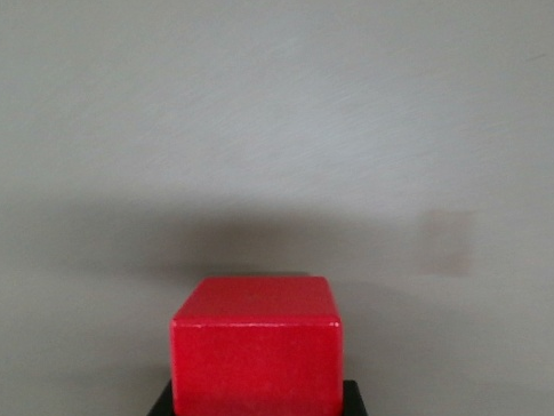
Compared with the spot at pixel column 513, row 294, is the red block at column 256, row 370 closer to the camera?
yep

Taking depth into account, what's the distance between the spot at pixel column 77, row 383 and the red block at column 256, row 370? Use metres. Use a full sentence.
The straight-line distance between the spot at pixel column 77, row 383 and the red block at column 256, row 370 is 0.101 m.

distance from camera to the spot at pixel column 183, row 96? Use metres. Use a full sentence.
The camera's distance to the spot at pixel column 183, row 96 comes out to 0.177 m.

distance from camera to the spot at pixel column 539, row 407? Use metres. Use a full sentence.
The photo places the spot at pixel column 539, row 407 at a depth of 0.186 m.

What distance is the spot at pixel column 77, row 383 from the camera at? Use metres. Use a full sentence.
In camera coordinates, the spot at pixel column 77, row 383 has a depth of 0.185 m.

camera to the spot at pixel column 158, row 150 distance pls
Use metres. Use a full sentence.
In this image, the depth of the spot at pixel column 158, row 150 is roughly 0.178 m.

